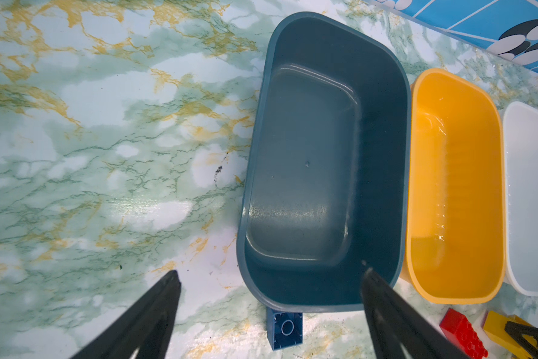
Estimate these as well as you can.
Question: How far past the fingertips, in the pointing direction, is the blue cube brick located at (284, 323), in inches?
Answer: ~2.0 inches

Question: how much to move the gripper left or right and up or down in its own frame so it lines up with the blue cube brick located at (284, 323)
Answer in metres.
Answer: right: 0.016 metres / down: 0.133 metres

